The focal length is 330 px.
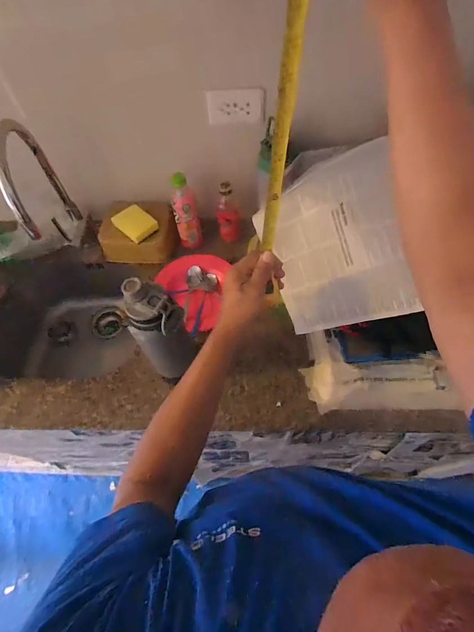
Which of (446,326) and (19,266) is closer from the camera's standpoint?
(446,326)

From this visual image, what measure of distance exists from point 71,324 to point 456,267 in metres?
1.020

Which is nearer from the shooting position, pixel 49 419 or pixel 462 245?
pixel 462 245

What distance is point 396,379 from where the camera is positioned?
67.4cm

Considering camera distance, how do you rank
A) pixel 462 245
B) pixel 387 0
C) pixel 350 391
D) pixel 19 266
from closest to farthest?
1. pixel 387 0
2. pixel 462 245
3. pixel 350 391
4. pixel 19 266

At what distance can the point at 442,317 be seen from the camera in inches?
11.92

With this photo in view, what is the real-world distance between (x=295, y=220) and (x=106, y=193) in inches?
21.84

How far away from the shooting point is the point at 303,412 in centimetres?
71.0

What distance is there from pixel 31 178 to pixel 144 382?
0.629 meters

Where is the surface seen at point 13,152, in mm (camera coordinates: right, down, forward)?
(-560, -409, 829)

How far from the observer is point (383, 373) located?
683 mm

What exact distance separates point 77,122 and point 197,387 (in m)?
0.740

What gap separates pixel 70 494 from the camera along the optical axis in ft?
4.848

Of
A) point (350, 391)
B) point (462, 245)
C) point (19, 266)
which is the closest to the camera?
point (462, 245)

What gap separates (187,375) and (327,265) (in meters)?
0.345

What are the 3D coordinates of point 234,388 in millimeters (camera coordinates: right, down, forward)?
(-5, 156, 714)

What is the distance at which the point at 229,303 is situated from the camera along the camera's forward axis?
0.488 meters

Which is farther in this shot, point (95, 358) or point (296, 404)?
point (95, 358)

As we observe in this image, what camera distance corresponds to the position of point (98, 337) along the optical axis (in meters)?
1.051

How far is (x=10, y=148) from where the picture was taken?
82.8cm

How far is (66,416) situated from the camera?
0.728m

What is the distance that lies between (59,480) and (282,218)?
58.77 inches

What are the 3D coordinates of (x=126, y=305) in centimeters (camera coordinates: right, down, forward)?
(-16.6, -1.6, 49.9)
